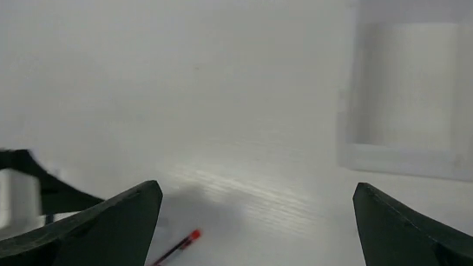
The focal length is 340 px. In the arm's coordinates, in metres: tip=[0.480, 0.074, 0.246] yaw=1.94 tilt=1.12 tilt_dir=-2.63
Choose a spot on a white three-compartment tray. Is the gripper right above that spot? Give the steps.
White three-compartment tray: pixel (439, 74)
Going straight down, the gripper lands at: (325, 211)
Gap right in the image ≈ 0.125 m
Gap up in the image ≈ 0.139 m
Image right, in the arm's axes = (cos(yaw), sin(yaw)) = (cos(1.94), sin(1.94)) = (-0.361, 0.933)
Image up, in the arm's axes = (-sin(yaw), cos(yaw)) = (-0.933, -0.361)
Move = gap right · image right + gap up · image up = 0.125 · (-0.361, 0.933) + 0.139 · (-0.933, -0.361) = (-0.175, 0.066) m
Target = tip + move = (0.480, 0.074) + (-0.175, 0.066) = (0.305, 0.140) m
Length of the move = √((-0.175)² + 0.066²) = 0.187 m
Lined up (within 0.02 m)? 0.187 ≥ 0.02, so no
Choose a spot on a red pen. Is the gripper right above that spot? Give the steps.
Red pen: pixel (183, 244)
Going straight down, the gripper lands at: (325, 211)
Gap right in the image ≈ -0.165 m
Gap up in the image ≈ -0.036 m
Image right, in the arm's axes = (cos(yaw), sin(yaw)) = (cos(1.94), sin(1.94)) = (-0.361, 0.933)
Image up, in the arm's axes = (-sin(yaw), cos(yaw)) = (-0.933, -0.361)
Move = gap right · image right + gap up · image up = -0.165 · (-0.361, 0.933) + (-0.036) · (-0.933, -0.361) = (0.093, -0.141) m
Target = tip + move = (0.480, 0.074) + (0.093, -0.141) = (0.573, -0.067) m
Length of the move = √(0.093² + (-0.141)²) = 0.169 m
Lined up (within 0.02 m)? 0.169 ≥ 0.02, so no
